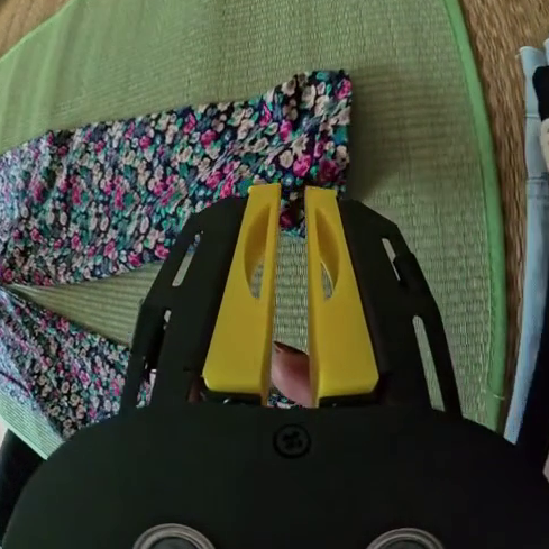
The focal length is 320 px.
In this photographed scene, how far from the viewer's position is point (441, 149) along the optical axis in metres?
0.16

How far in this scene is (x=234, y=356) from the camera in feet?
0.23

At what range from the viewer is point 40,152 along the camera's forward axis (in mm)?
288

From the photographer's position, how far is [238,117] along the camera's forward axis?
20.0 centimetres

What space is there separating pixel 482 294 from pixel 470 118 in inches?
4.28

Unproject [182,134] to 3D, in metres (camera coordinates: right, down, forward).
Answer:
(-0.072, -0.104, 0.218)

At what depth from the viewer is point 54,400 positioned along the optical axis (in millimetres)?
318

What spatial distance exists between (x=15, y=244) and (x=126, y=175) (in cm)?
21.0

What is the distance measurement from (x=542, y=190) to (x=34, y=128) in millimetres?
522

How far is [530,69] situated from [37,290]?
508 mm

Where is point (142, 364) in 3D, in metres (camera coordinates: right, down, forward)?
(-0.031, 0.022, 0.071)

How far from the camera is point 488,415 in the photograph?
6.77 inches

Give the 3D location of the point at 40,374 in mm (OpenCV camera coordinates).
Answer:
(-283, 137, 327)

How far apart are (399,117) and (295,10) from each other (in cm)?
12.1

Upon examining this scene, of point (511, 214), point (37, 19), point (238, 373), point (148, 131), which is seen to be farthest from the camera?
point (37, 19)

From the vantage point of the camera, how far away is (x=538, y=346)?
0.15 m

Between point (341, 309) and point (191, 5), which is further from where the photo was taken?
point (191, 5)

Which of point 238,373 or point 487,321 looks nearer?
point 238,373

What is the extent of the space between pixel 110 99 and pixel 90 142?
47 millimetres

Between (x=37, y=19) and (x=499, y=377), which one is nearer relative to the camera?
(x=499, y=377)

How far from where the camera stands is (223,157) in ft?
0.67

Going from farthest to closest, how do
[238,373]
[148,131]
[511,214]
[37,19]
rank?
[37,19]
[148,131]
[511,214]
[238,373]

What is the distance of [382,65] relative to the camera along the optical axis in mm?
168
